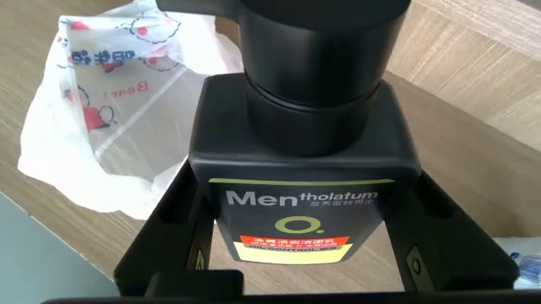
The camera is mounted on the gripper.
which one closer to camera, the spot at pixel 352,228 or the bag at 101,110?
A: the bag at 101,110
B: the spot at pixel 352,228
B
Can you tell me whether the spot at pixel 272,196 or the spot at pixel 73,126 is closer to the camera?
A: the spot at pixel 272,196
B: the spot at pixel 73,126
A
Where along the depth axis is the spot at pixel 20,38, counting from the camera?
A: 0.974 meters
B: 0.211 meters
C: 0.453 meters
C
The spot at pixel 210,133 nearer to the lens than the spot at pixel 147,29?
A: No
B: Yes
B
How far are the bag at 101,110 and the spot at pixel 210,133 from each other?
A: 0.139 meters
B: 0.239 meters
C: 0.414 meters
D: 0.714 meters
C
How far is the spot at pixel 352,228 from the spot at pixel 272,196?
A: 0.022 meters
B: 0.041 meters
B
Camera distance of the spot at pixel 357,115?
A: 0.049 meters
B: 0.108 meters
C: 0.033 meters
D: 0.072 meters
D
